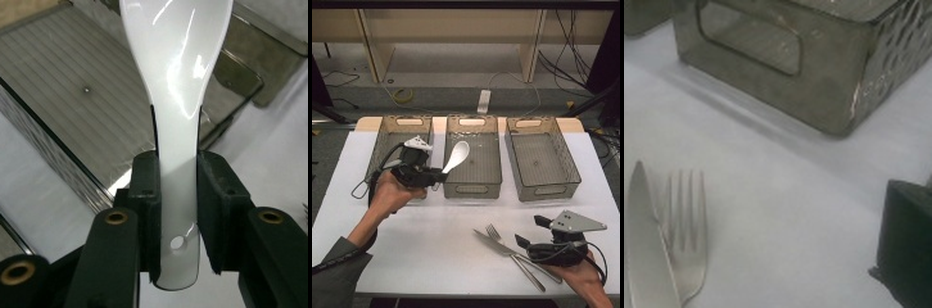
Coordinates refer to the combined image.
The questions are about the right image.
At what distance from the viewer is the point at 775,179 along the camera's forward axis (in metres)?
0.238

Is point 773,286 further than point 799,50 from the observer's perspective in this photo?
No

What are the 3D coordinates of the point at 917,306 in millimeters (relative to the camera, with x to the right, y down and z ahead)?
(30, 33, 93)

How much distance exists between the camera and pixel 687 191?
228mm

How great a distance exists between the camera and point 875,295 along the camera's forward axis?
191 millimetres

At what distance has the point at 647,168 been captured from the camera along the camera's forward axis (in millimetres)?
239

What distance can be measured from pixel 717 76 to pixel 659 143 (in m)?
0.074

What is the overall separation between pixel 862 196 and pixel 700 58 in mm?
154

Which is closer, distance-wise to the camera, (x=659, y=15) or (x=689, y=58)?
(x=689, y=58)

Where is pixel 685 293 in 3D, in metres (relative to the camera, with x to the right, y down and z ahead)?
(-0.042, 0.064, 0.183)

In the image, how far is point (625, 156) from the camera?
24.4cm

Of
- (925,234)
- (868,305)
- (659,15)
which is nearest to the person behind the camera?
(925,234)

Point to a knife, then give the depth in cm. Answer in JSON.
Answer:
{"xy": [655, 292], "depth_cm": 17.6}

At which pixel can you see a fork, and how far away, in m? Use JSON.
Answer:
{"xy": [687, 234], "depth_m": 0.207}

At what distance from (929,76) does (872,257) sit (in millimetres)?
163

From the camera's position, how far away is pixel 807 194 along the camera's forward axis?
0.231 metres

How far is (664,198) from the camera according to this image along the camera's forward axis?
8.79 inches

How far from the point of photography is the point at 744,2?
0.242 metres

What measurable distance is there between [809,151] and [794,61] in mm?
54
